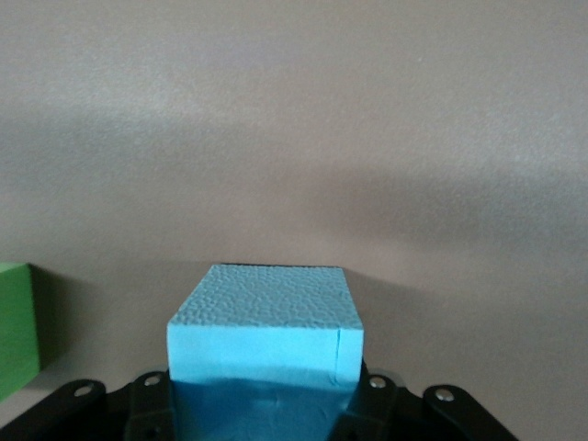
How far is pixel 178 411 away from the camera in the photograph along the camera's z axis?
0.111 m

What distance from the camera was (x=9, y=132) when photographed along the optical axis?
16.1cm

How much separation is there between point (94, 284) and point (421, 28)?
0.186m

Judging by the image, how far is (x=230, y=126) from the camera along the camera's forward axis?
154 millimetres

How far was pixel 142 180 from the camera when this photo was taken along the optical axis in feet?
0.528

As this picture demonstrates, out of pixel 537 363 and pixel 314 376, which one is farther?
pixel 537 363

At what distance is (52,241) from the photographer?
169mm

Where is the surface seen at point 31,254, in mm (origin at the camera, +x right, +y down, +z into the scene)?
(-129, 15, 171)

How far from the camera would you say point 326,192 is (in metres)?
0.157

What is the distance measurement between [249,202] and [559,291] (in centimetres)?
14.5

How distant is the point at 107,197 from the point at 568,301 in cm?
21.5

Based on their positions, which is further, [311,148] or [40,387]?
[40,387]

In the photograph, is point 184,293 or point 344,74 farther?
point 184,293

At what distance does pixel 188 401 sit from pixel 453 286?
11.9 cm

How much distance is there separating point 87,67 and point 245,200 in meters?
0.089

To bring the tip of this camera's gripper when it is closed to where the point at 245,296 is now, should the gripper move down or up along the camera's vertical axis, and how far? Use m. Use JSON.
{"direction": "up", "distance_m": 0.036}

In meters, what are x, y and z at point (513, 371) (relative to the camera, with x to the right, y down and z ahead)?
(0.102, 0.069, 0.166)

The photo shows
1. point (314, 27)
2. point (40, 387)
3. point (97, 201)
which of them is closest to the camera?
point (314, 27)

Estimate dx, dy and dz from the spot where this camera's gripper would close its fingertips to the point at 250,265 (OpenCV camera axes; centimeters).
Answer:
(-1.1, -4.3, 0.1)

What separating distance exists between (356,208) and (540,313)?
9.7 centimetres

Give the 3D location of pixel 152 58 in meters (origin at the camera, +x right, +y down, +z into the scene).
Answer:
(-0.061, -0.071, 0.151)

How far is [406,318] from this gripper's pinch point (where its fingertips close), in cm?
6.4

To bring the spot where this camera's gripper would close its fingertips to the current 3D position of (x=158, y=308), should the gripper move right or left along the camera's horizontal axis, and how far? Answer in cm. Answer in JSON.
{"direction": "left", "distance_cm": 5.7}

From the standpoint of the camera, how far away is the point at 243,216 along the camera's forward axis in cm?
16.1

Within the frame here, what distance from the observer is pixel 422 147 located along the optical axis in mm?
150

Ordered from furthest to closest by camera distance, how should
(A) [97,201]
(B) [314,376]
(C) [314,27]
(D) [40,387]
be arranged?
1. (D) [40,387]
2. (A) [97,201]
3. (C) [314,27]
4. (B) [314,376]

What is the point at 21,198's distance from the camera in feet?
0.547
